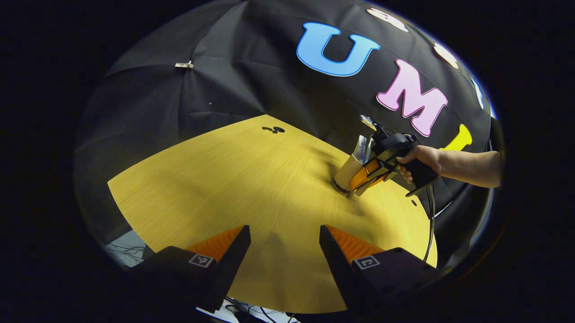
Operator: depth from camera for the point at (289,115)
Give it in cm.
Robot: 66.6
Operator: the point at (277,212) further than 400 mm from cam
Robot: No.
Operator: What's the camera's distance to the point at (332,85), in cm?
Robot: 50.0
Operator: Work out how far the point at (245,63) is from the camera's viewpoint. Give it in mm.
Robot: 488
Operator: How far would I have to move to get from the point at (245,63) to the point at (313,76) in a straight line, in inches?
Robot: 12.8
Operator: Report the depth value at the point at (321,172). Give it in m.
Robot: 0.447
